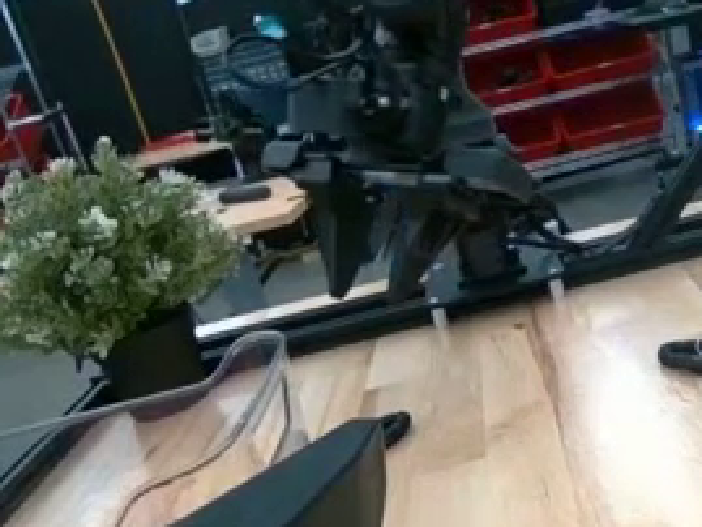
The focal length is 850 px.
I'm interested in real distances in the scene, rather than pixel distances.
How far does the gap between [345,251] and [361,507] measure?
0.473m

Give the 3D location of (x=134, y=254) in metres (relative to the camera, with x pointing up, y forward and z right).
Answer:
(0.005, 0.684, -0.156)

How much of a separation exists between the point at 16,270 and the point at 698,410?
49.4cm

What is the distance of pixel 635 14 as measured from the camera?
133.35 inches

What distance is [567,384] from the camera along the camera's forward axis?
565 mm

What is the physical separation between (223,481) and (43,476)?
184mm

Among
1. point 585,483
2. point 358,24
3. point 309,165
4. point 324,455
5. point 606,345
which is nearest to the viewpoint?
point 324,455

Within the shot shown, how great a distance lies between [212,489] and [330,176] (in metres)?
0.221

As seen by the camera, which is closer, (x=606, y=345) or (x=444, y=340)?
(x=606, y=345)

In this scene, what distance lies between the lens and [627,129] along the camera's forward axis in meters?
3.508

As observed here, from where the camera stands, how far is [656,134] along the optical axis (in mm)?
3475

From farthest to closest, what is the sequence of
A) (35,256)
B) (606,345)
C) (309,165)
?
(35,256), (606,345), (309,165)

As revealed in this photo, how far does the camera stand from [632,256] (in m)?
0.740

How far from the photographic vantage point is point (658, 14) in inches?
131.58

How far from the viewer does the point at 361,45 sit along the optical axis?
51.0 centimetres

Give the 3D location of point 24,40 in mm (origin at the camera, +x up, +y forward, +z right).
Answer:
(980, 4206, -1400)

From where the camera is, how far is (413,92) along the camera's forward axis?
51.8 centimetres

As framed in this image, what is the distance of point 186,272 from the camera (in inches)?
27.66

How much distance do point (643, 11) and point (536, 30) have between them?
18.05 inches

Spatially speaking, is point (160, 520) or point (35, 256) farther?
point (35, 256)

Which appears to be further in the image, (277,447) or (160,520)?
(277,447)

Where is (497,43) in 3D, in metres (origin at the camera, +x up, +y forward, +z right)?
(0.921, 3.541, 0.616)

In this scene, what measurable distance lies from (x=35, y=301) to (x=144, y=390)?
0.351ft
